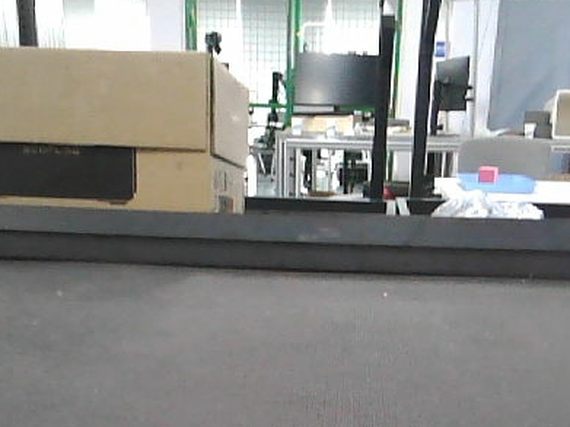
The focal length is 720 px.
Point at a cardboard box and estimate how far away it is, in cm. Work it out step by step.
Position in the image: (130, 130)
Edges: (64, 204), (69, 50)
Apparent size = sqrt((69 - 64)^2 + (204 - 50)^2) = 154 px
Actual size ≈ 20.7 cm
Distance = focal length * actual size / apparent size = 720 * 20.7 / 154 = 96.8 cm
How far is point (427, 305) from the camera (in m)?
0.84
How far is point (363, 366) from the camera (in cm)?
65.1
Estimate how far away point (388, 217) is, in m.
0.96
